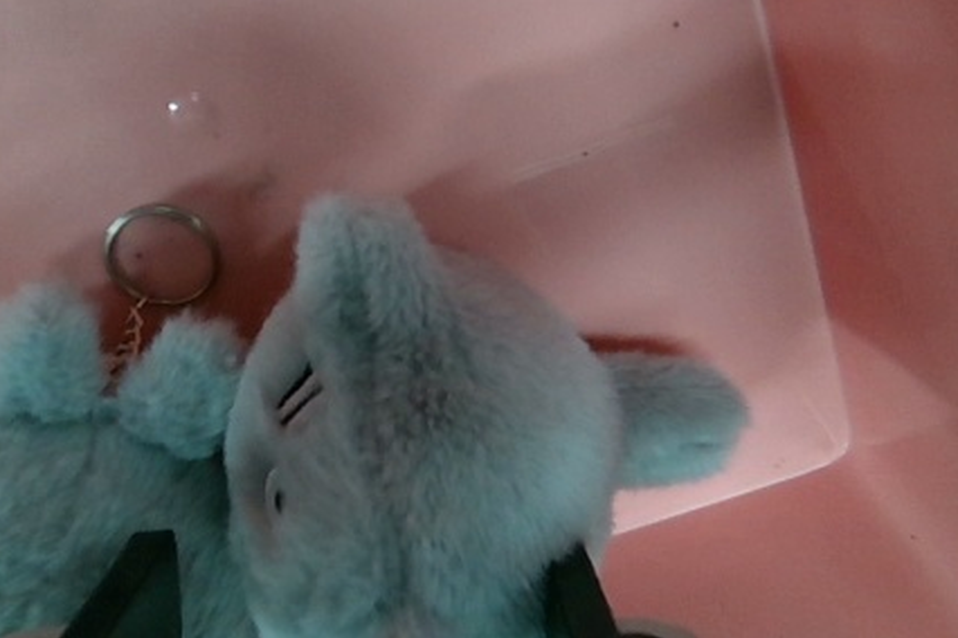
The distance between the lens and the grey plush toy at [430, 434] is 13.3 centimetres.
In the tool frame, the grey plush toy at [430, 434]'s up/down displacement from the approach line is 3.4 centimetres up.
In the photo, the grey plush toy at [430, 434] is found to the right of the gripper.
